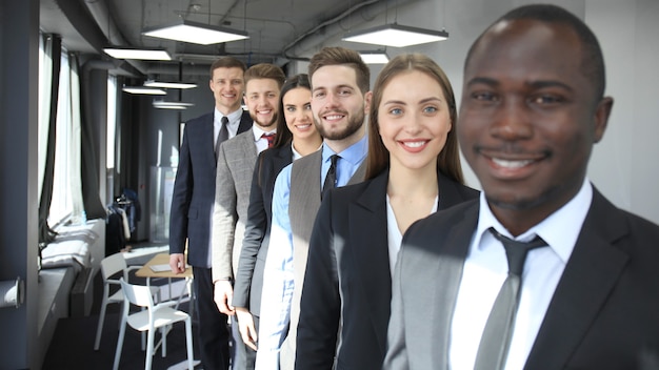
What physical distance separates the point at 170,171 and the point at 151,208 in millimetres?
1156

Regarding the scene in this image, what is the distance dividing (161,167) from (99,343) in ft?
33.4

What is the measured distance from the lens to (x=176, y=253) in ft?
11.8

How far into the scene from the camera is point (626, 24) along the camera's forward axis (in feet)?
15.5

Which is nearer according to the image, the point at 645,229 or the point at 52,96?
the point at 645,229

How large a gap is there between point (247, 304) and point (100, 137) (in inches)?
354

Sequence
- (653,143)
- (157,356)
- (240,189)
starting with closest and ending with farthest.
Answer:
(240,189)
(653,143)
(157,356)

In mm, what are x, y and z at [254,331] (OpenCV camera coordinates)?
(-352, 687, 2568)

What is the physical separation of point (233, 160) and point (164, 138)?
1327 centimetres

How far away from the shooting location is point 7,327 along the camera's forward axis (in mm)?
3984

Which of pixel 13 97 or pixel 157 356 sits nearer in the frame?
pixel 13 97

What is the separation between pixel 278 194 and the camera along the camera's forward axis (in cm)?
211

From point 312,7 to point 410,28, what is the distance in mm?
5231

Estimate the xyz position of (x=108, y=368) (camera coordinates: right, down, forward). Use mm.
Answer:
(-2116, 1762, 5270)

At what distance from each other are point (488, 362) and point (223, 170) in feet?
7.71

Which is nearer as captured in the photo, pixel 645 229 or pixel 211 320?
pixel 645 229

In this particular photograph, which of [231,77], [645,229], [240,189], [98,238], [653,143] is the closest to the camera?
[645,229]

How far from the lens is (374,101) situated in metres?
1.56

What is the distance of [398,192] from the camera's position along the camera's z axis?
1521 millimetres

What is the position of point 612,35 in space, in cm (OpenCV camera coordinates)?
(248, -132, 483)

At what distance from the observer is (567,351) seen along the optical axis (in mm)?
798

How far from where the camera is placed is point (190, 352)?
4789 millimetres

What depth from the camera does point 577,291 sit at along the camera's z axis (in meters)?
0.82
